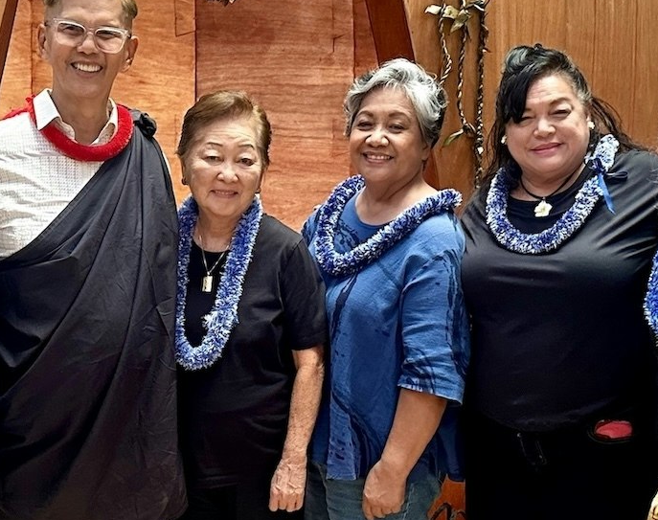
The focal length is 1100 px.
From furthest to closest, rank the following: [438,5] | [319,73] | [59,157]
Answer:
[319,73] → [438,5] → [59,157]

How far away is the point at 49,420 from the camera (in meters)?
1.96

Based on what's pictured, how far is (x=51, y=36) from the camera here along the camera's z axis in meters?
2.04

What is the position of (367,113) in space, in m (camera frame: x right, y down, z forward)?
(0.07, -0.30, 2.25)

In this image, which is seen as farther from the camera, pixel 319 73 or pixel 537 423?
pixel 319 73

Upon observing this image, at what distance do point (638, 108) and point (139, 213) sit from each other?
1968 mm

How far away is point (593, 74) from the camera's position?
11.2 ft

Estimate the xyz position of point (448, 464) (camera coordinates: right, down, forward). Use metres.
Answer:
(0.24, 0.42, 2.27)

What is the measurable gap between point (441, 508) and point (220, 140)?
1484mm

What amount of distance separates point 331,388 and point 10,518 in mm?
692

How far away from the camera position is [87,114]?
205 centimetres

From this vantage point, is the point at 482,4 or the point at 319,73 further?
the point at 319,73

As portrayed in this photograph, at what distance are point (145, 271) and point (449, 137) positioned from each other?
142cm

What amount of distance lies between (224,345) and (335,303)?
0.27 m

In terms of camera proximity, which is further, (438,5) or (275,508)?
(438,5)

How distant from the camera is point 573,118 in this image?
2.17 m

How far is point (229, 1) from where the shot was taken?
10.2ft

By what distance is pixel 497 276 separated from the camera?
215 centimetres

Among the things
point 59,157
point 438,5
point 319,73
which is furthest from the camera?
point 319,73

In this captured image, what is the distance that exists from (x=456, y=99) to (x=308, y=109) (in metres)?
1.83

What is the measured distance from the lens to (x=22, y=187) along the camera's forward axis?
79.5 inches

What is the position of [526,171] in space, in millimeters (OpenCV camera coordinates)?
(390, -174, 2246)

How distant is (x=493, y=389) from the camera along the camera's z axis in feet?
7.05
